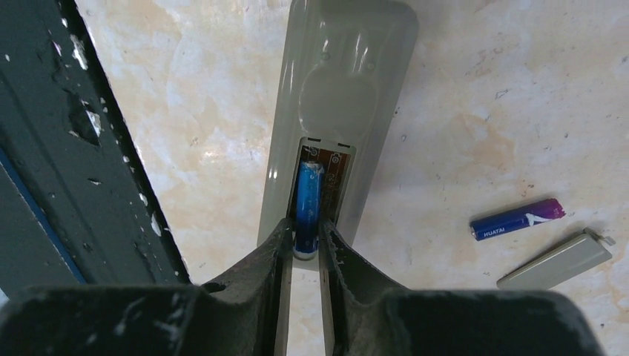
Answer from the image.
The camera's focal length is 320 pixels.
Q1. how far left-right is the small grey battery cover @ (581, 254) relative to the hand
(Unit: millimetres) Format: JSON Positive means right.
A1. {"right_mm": 149}

